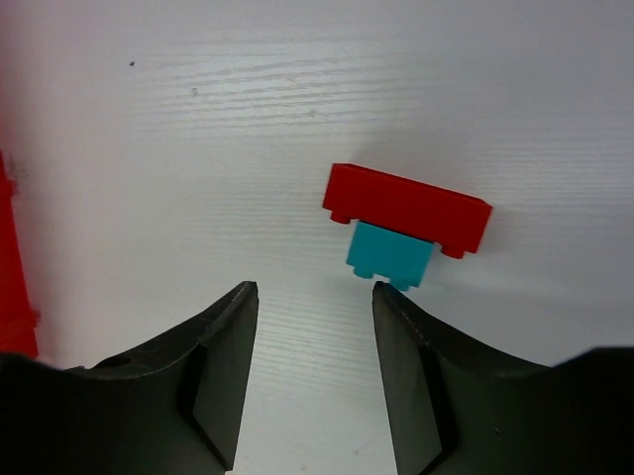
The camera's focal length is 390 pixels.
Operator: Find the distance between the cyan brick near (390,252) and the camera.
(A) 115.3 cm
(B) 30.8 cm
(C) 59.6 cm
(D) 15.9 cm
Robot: (D) 15.9 cm
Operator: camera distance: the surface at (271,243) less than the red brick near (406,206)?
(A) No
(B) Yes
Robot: (A) No
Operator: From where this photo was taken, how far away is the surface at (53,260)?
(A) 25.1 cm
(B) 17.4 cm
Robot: (A) 25.1 cm
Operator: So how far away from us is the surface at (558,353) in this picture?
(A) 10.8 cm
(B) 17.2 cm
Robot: (B) 17.2 cm
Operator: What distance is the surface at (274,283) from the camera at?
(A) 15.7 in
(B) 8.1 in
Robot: (B) 8.1 in
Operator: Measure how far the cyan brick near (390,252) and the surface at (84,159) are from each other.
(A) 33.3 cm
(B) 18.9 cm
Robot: (B) 18.9 cm
